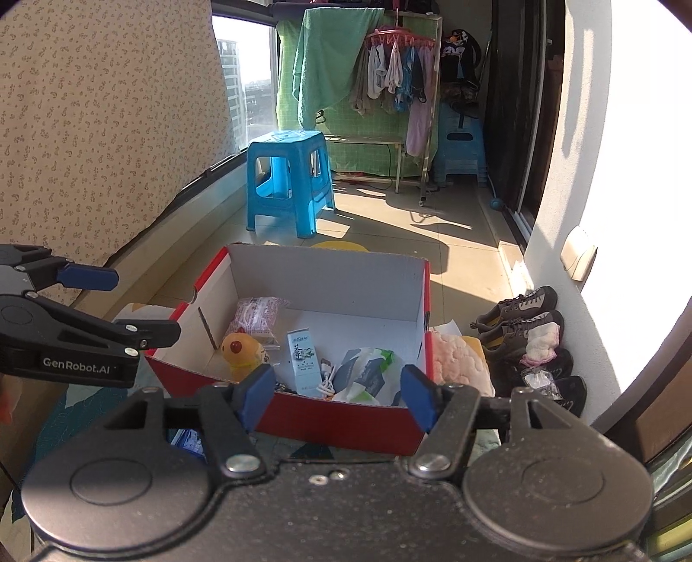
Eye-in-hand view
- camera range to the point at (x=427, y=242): 139 centimeters
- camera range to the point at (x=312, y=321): 46 centimeters
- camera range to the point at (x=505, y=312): 83 centimeters
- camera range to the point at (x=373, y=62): 133 centimeters
